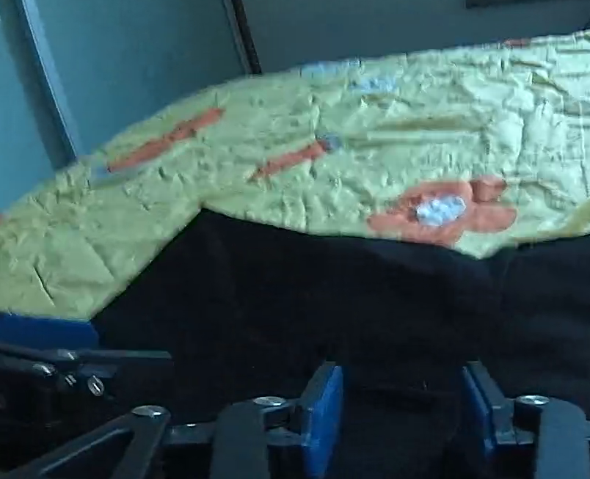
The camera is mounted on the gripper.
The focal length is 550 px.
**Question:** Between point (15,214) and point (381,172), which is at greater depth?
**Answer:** point (15,214)

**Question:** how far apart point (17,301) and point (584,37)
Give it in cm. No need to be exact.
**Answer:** 78

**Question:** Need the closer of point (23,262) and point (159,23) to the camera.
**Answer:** point (23,262)

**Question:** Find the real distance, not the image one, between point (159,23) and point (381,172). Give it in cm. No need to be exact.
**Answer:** 124

